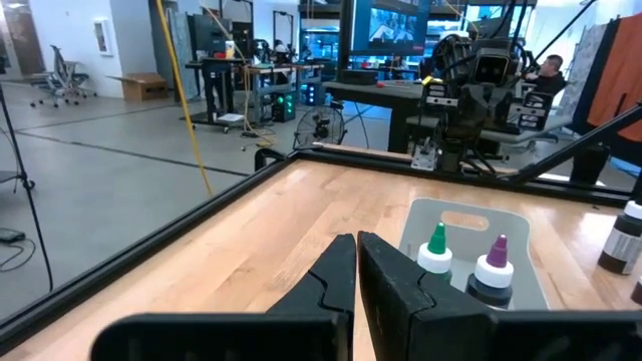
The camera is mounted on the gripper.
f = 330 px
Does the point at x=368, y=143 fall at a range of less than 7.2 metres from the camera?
Yes.

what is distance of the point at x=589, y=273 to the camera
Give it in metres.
0.435 metres.

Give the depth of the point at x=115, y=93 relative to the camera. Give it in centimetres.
532.4 centimetres.

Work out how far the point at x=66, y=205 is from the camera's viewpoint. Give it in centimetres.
218.1 centimetres.

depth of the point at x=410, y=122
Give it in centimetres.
111.2 centimetres.

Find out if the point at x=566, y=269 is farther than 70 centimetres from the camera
No.

